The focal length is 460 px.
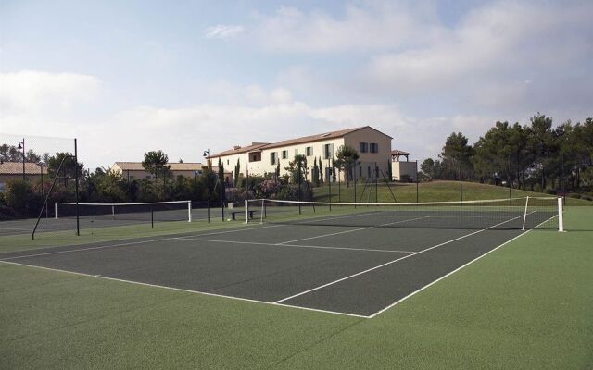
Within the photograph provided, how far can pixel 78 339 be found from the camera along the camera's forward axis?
525 cm

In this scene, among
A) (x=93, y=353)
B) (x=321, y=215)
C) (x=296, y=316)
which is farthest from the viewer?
(x=321, y=215)

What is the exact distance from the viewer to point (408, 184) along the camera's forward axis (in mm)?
50656

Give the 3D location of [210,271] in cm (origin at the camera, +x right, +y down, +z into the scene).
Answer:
(-180, 182, 970)

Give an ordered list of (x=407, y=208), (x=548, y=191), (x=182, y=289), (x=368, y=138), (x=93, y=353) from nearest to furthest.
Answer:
(x=93, y=353)
(x=182, y=289)
(x=407, y=208)
(x=548, y=191)
(x=368, y=138)

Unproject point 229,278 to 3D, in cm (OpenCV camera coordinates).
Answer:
(-129, 180, 883)

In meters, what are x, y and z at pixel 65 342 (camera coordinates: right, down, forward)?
(-2.57, 1.76, 5.13)

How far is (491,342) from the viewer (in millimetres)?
4828

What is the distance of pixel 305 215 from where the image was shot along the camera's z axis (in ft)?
94.5

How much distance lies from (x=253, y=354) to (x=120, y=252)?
9.64 metres

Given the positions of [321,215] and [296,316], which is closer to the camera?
[296,316]

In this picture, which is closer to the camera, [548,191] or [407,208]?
[407,208]

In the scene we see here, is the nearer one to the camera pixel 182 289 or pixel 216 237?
pixel 182 289

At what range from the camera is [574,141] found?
149ft

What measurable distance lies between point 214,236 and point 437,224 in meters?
10.1

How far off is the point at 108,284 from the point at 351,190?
39.2m

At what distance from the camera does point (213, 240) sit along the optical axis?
16188 mm

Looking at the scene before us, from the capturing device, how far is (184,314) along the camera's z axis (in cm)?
622

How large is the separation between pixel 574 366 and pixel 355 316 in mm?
2497

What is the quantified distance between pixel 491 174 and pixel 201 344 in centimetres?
5497

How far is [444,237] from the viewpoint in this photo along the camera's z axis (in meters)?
15.5

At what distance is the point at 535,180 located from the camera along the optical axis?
168ft

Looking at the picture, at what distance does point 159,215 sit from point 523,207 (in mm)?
26148
